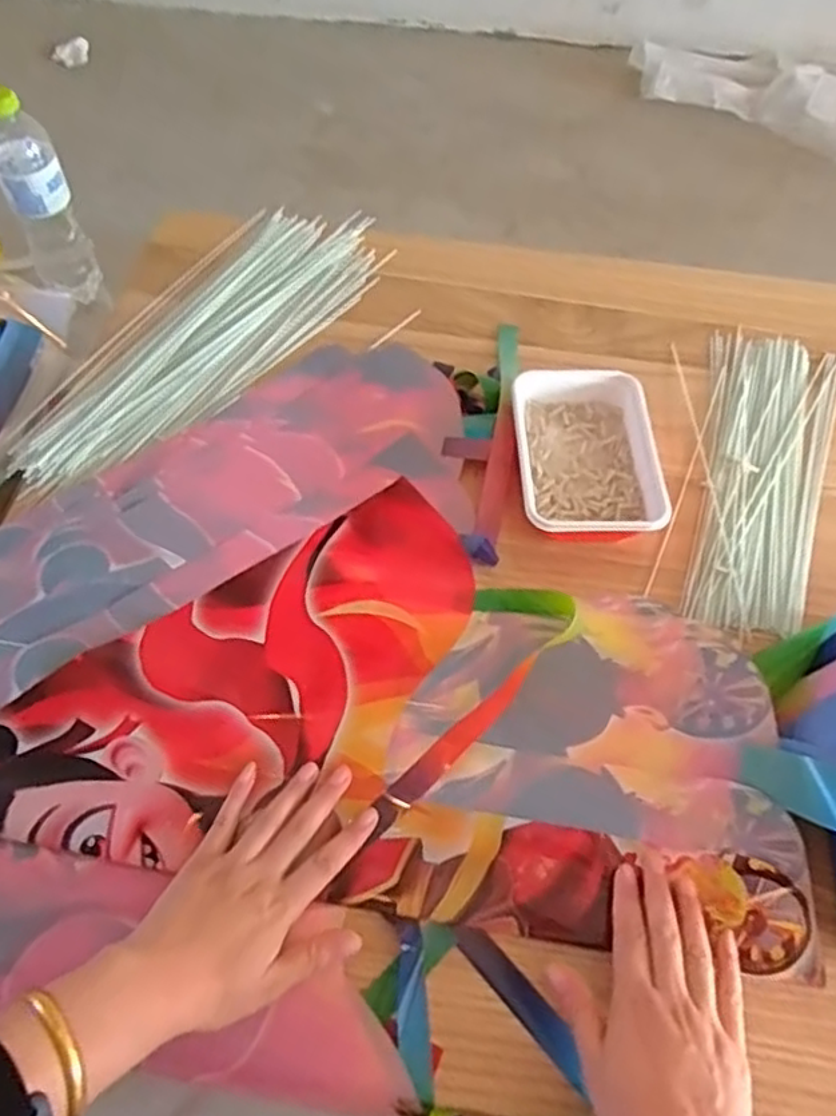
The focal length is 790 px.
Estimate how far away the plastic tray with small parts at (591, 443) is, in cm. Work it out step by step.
Edge pixels: (591, 370), (591, 536)
Physical size ≈ 14.4 cm
Size in the image = 536 - 370 = 166 px
Depth = focal length · physical size / size in the image = 790 · 14.4 / 166 = 68.5 cm
